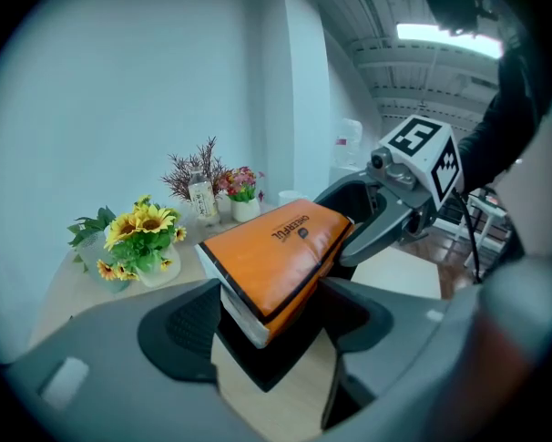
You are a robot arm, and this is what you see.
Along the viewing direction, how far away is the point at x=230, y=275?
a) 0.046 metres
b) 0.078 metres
b)
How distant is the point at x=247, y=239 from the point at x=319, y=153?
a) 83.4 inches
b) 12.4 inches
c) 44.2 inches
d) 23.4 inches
c)
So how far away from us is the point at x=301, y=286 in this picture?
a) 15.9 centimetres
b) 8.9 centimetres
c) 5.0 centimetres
b)
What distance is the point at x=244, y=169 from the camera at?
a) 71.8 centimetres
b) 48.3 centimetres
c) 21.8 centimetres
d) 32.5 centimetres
b)
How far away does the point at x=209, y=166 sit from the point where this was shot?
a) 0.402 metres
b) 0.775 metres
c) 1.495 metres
a)
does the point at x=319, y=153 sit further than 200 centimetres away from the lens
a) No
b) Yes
a)
